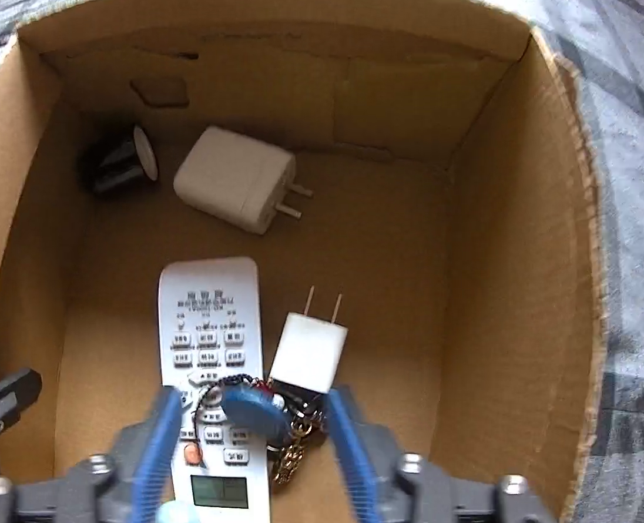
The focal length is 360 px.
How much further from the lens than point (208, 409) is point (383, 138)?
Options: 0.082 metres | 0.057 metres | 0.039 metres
0.039 metres
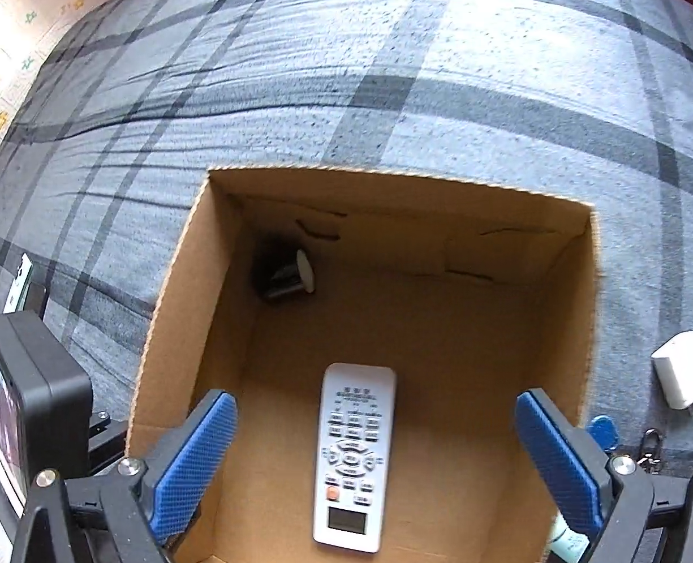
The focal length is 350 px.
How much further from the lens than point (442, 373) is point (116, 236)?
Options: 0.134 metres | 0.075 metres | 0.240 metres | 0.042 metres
0.134 metres
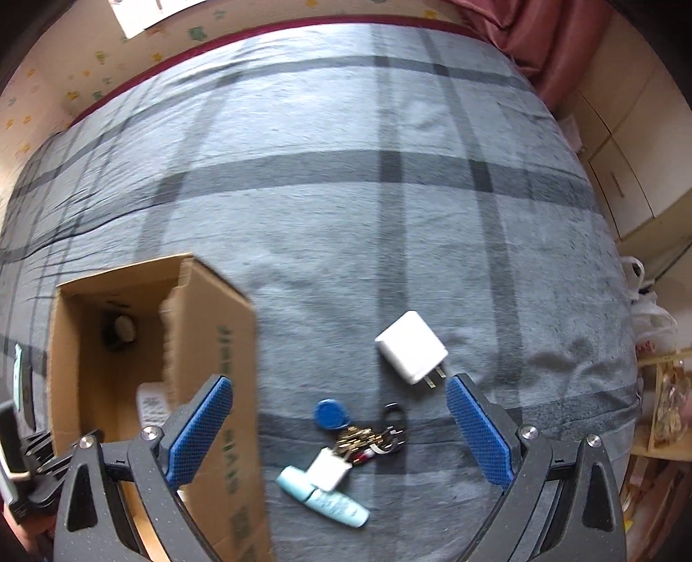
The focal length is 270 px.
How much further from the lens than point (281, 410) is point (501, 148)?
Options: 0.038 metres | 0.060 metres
0.060 metres
